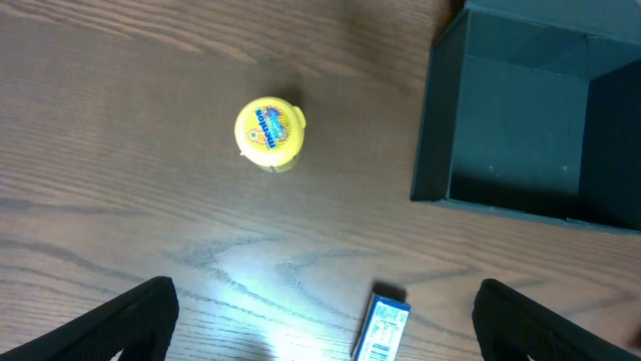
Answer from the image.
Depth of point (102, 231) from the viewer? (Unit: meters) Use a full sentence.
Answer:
Along the camera's viewing axis, point (102, 231) is 0.333 meters out.
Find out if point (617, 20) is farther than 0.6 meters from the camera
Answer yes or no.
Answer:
No.
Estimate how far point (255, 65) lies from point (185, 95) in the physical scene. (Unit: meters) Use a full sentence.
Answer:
Point (255, 65) lies at a distance from point (185, 95) of about 0.082 meters.
